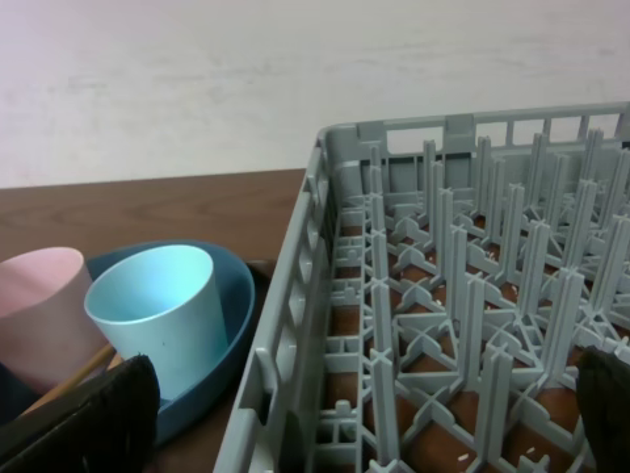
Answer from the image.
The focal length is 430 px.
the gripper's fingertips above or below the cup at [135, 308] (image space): below
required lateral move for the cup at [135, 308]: left
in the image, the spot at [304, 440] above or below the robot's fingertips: below
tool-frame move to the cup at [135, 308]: left by 15.3 cm, down by 9.4 cm, forward by 16.9 cm
